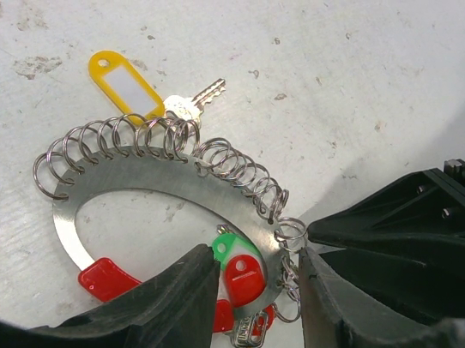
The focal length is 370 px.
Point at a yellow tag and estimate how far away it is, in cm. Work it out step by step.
Position in the image: (117, 77)
Edge pixels: (95, 54), (153, 116)
Span in the image = √((153 - 95)² + (116 - 54)²) = 85 px
Actual span ≈ 4.5 cm
Depth = focal length · actual span / span in the image = 370 · 4.5 / 85 = 19.6 cm
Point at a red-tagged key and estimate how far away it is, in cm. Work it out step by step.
Position in the image: (107, 282)
Edge pixels: (96, 296), (118, 267)
Span in the image = √((118 - 96)² + (296 - 267)²) = 36 px
Actual span ≈ 1.7 cm
Depth = focal length · actual span / span in the image = 370 · 1.7 / 36 = 17.5 cm
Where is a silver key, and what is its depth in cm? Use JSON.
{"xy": [188, 107], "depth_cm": 22.4}
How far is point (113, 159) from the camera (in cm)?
19.5
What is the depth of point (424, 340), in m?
0.036
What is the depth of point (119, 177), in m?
0.195
